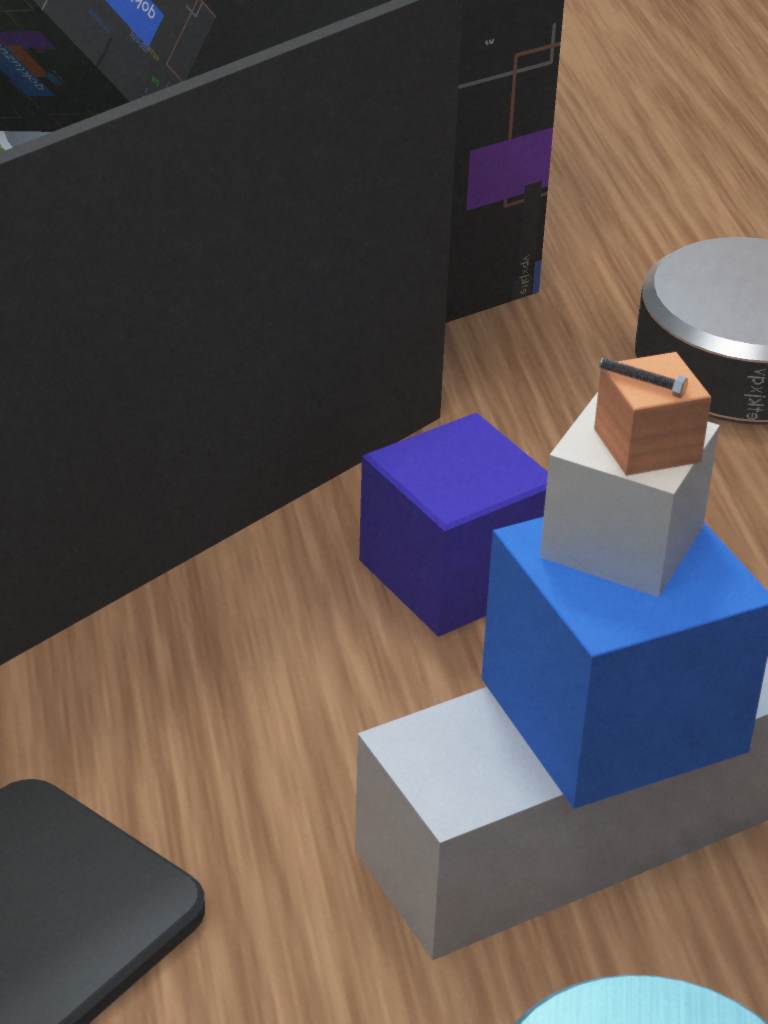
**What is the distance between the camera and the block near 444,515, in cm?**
62.9 cm

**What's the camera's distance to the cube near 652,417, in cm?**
49.1 cm

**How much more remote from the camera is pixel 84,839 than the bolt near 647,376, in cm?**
7.6 cm

